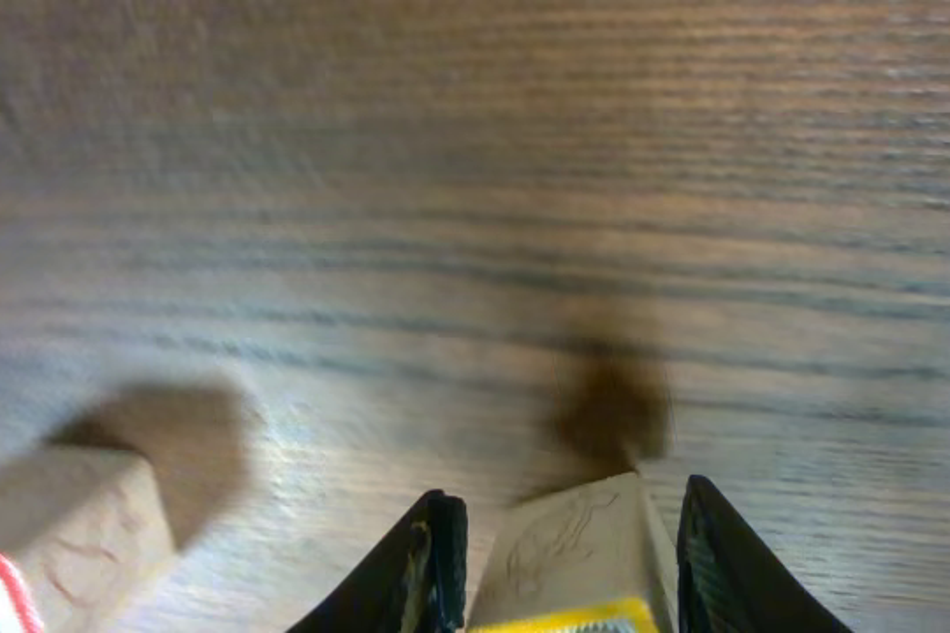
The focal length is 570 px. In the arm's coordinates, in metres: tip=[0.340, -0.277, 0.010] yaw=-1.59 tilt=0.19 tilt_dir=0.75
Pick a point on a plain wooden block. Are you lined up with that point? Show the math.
Plain wooden block: pixel (80, 530)
Going straight down, the gripper lands at: (558, 464)
Gap right in the picture ≈ -0.090 m
Gap up in the picture ≈ -0.011 m
Picture right, in the arm's axes = (cos(yaw), sin(yaw)) = (cos(-1.59), sin(-1.59)) = (-0.019, -1.000)
Picture up, in the arm's axes = (-sin(yaw), cos(yaw)) = (1.000, -0.019)
Move = gap right × picture right + gap up × picture up = -0.090 × (-0.019, -1.000) + (-0.011) × (1.000, -0.019) = (-0.009, 0.090) m
Target = tip + move = (0.340, -0.277) + (-0.009, 0.090) = (0.331, -0.187) m
Length of the move = √((-0.009)² + 0.090²) = 0.090 m
Lined up (within 0.02 m)? 0.090 ≥ 0.02, so no
